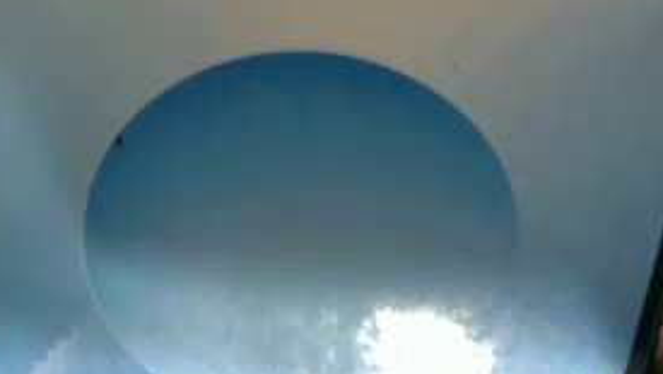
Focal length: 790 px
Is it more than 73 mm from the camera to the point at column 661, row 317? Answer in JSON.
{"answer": true}

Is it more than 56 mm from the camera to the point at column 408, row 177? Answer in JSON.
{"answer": true}

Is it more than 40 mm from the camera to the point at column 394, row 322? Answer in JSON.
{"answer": true}

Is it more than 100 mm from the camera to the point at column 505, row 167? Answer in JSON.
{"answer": false}

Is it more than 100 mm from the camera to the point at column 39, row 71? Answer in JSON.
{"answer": false}

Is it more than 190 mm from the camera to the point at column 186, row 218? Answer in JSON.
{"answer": false}

